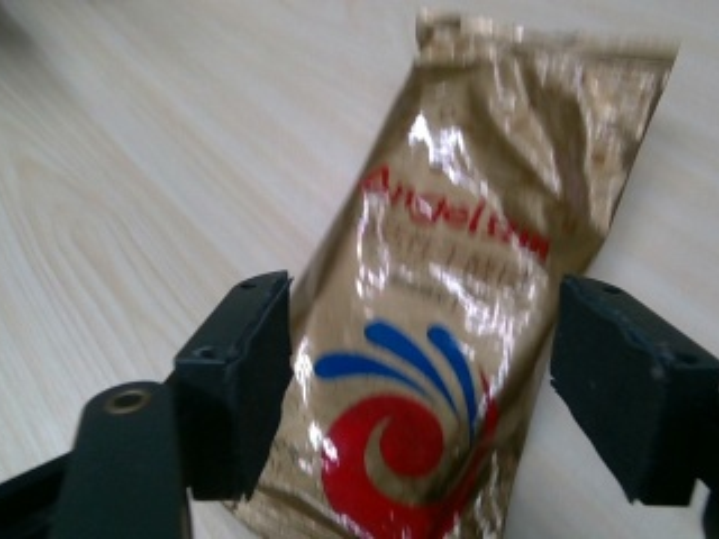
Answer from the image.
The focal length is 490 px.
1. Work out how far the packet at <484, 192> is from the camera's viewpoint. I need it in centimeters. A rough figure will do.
15
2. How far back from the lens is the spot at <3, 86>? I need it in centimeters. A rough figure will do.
26
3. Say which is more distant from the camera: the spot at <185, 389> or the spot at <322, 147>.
spot at <322, 147>
